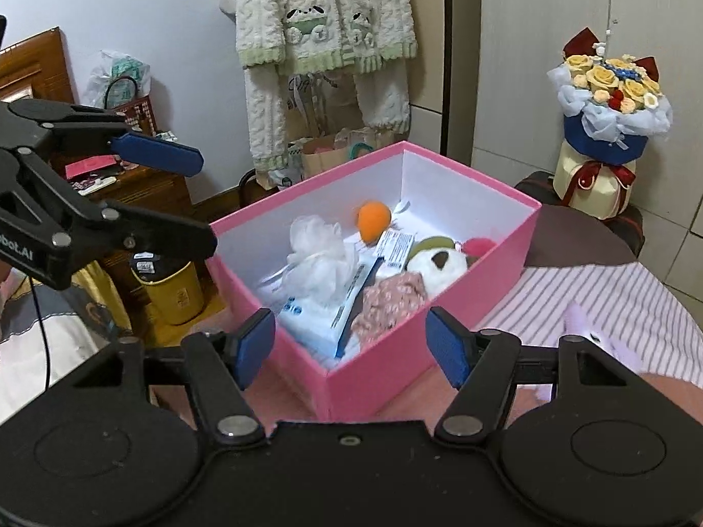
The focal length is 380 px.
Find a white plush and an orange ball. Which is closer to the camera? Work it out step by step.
White plush: pixel (433, 267), depth ≈ 35.9 cm
Orange ball: pixel (374, 219), depth ≈ 47.0 cm
Depths: 35.9 < 47.0
Closer: white plush
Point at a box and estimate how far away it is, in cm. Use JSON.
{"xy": [384, 358], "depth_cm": 25.9}
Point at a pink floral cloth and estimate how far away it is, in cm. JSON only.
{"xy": [387, 303], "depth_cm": 32.5}
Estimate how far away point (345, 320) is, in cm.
36.2
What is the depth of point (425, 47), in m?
1.153
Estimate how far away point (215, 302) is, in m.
1.325
